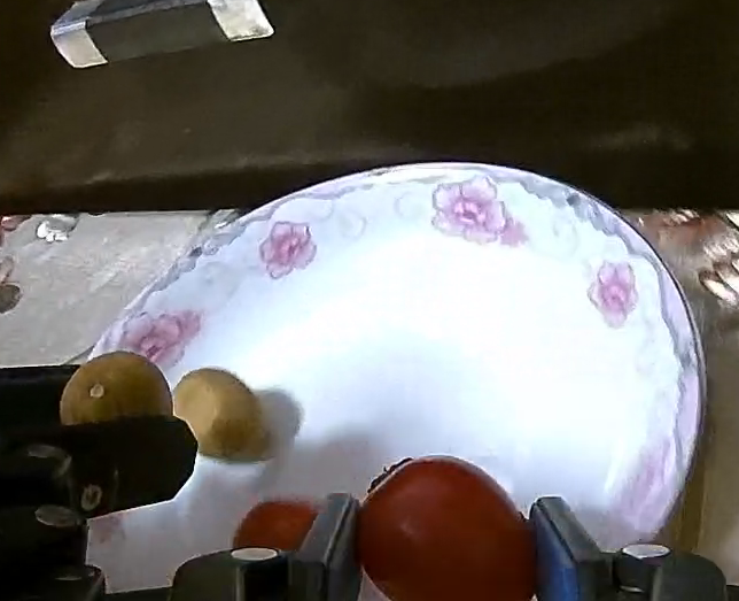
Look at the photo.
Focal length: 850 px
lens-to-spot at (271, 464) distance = 239 mm.
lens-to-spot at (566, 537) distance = 114 mm.
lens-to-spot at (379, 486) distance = 141 mm.
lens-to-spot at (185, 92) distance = 309 mm.
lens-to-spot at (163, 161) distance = 339 mm.
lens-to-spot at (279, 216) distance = 280 mm.
